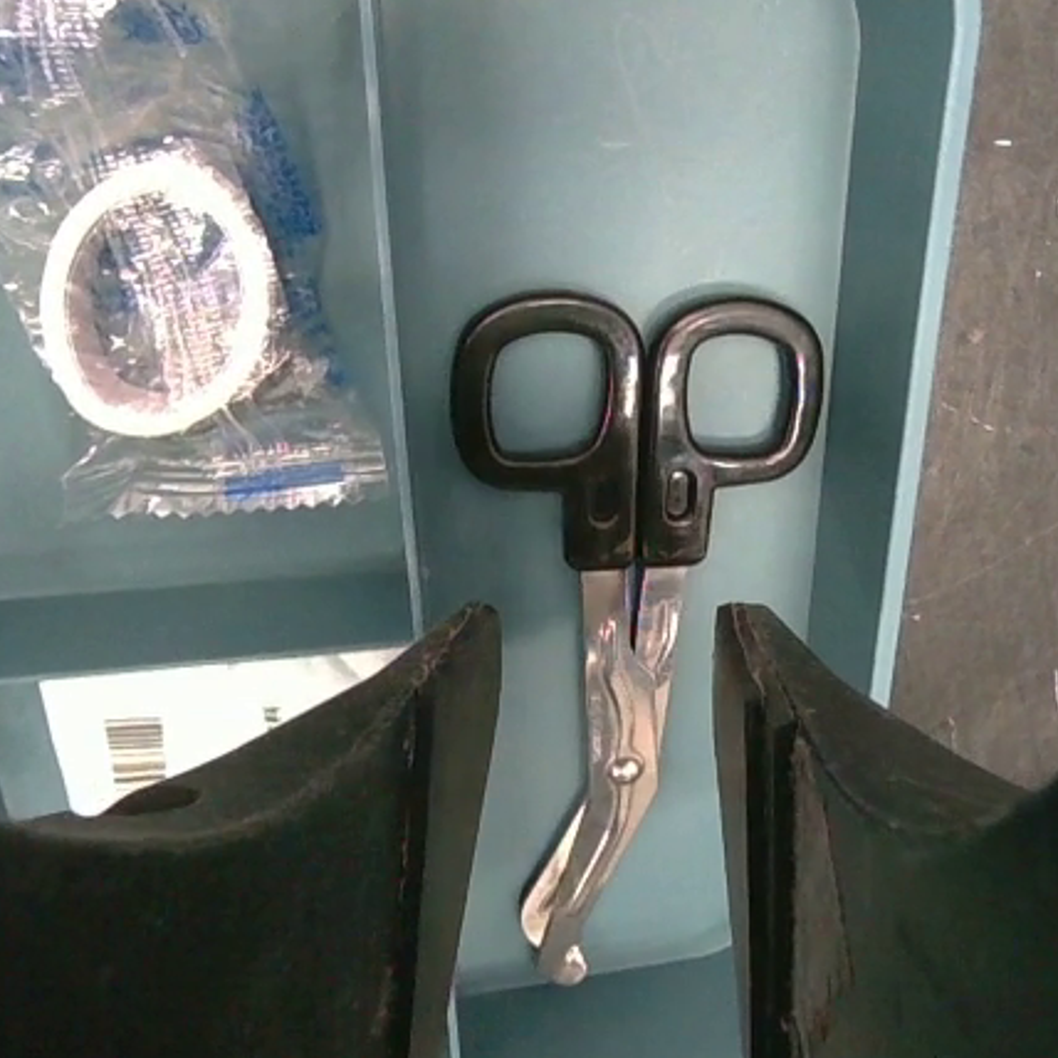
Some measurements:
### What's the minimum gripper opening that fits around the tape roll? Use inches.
I'd put it at 1.3 inches.

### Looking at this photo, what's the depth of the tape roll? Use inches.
Maybe 5.1 inches.

